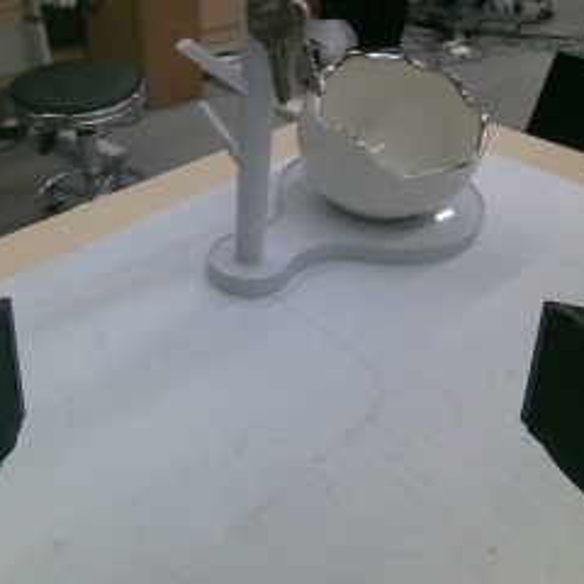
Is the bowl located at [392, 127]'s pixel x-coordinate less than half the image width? No
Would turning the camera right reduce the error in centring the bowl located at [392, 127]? Yes
